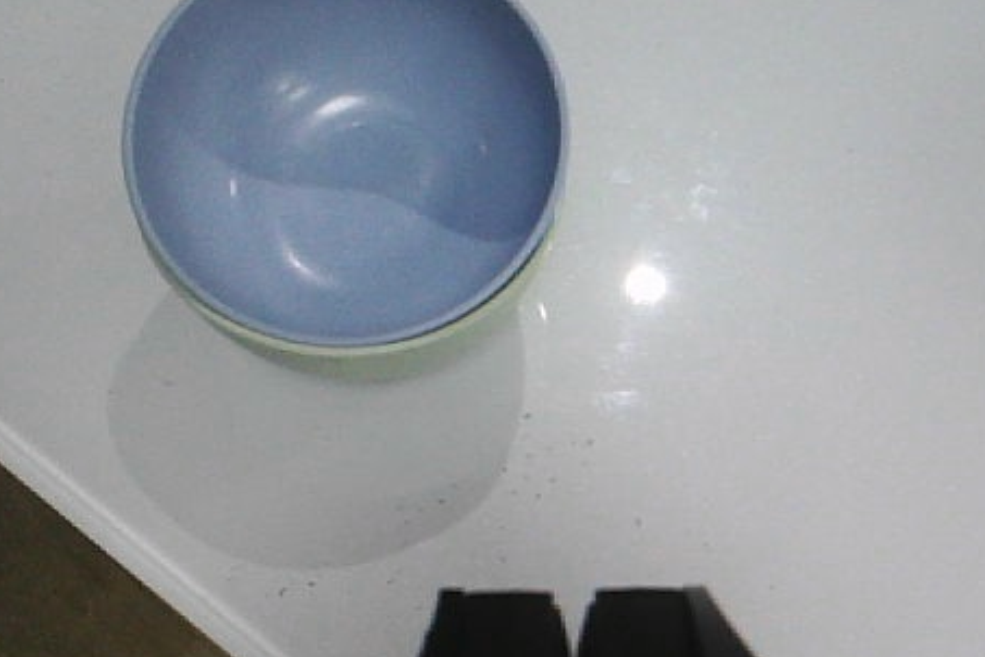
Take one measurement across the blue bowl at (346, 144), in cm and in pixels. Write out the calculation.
Real span ≈ 13.3 cm
Opposite edges: (125, 143), (564, 143)
Span in the image = 564 - 125 = 439 px
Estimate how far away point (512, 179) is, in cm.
35.8
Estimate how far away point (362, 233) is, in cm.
37.4
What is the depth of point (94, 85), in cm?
42.4
